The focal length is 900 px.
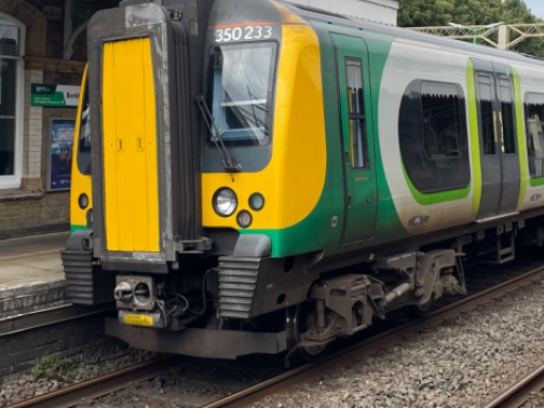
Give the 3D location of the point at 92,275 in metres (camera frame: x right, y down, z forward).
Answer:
(-1.54, 0.61, 7.76)

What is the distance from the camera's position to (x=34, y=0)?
40.3 feet

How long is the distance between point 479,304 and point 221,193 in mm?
4658

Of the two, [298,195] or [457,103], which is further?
[457,103]

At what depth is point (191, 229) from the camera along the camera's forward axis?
709 cm

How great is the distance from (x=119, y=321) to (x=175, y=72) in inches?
87.1

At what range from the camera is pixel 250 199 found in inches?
273

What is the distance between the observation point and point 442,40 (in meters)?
9.87

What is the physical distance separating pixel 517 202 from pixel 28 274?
19.3 feet

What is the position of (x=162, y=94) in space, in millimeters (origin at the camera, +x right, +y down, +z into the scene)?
(-857, -859, 6981)

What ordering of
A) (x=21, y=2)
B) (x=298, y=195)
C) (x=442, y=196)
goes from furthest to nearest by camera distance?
(x=21, y=2), (x=442, y=196), (x=298, y=195)

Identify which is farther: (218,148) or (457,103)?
(457,103)

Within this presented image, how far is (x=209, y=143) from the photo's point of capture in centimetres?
720

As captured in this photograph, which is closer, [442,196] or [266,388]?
[266,388]

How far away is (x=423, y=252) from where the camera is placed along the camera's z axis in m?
9.42

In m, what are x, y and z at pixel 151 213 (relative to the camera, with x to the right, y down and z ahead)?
(-0.94, 0.07, 7.05)

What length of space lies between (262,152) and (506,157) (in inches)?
185

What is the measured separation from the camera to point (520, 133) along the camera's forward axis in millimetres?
11105

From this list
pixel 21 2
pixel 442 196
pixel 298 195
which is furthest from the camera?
pixel 21 2

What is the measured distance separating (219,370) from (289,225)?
2.07 m

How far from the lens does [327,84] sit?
7.22m

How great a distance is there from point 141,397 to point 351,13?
9.40 m

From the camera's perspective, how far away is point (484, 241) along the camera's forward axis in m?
11.8
